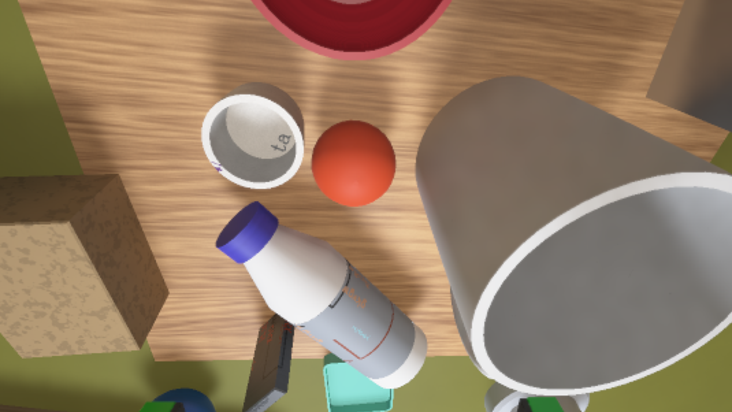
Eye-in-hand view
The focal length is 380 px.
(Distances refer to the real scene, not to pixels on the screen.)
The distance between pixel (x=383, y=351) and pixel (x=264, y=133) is 13.6 centimetres.
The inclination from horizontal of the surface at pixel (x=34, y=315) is 0°.
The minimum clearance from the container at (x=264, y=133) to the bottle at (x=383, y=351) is 1.1 centimetres.
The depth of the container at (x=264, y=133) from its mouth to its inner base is 2.4 centimetres.
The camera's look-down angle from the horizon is 60°.
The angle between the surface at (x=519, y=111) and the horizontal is 89°.
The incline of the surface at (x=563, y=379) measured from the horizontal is 90°.
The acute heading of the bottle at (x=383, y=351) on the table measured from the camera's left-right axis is 52°.
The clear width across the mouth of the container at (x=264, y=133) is 3.6 centimetres.
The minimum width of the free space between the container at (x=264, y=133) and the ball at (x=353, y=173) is 0.4 centimetres.
